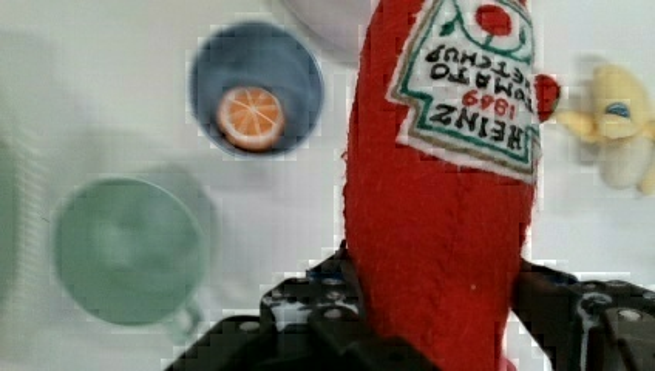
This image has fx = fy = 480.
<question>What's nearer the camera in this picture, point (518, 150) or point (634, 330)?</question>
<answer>Point (634, 330).</answer>
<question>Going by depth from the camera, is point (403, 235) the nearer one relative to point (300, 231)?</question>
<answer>Yes.</answer>
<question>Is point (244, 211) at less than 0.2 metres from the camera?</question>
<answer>No.</answer>
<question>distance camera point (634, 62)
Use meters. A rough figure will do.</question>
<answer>Roughly 0.46 metres.</answer>
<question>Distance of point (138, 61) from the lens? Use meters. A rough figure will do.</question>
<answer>Roughly 0.45 metres.</answer>
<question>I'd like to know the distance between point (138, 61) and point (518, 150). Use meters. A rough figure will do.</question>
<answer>Roughly 0.39 metres.</answer>
